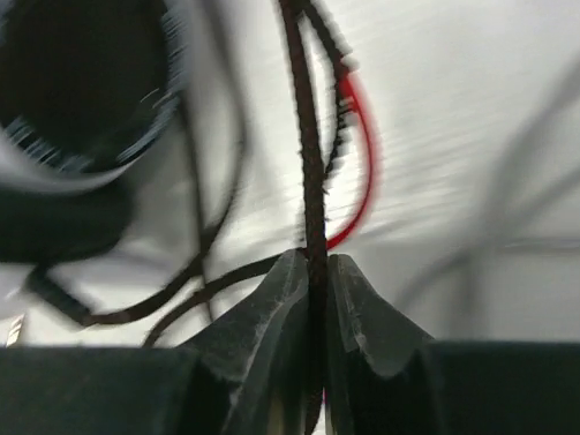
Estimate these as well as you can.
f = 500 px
(1) Let me know the depth of the black-and-white headset seen at 15,65. Reply in plain English.
Solution: The distance between the lens and the black-and-white headset seen at 15,65 is 121 mm.
(2) In this wrist-cam shot, is the black-and-white headset seen at 15,65 on the left or the right side of the fingers? Reply in plain English.
Solution: Relative to my fingers, the black-and-white headset seen at 15,65 is on my left.
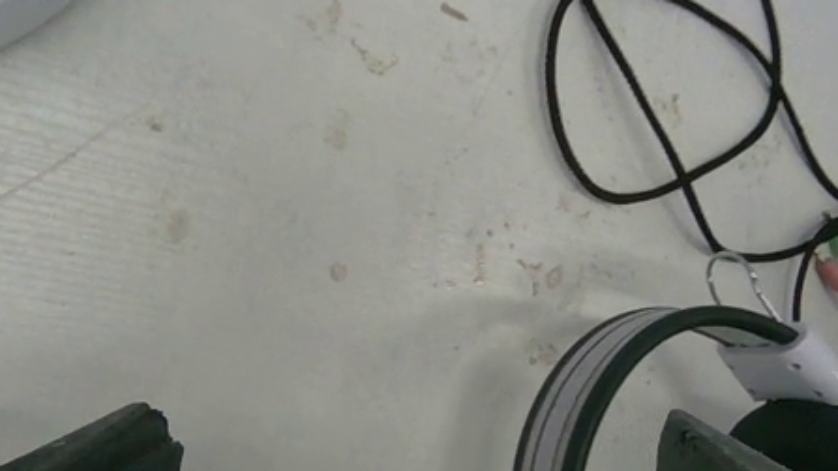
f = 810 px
(3) Let me know the depth of the ear cup seen at 823,440. Reply in plain English.
Solution: The distance between the lens and the ear cup seen at 823,440 is 308 mm.
(4) In this wrist-cam shot, is the ear cup seen at 823,440 on the left or the right side of the fingers? Reply in plain English.
Solution: Relative to my fingers, the ear cup seen at 823,440 is on my right.
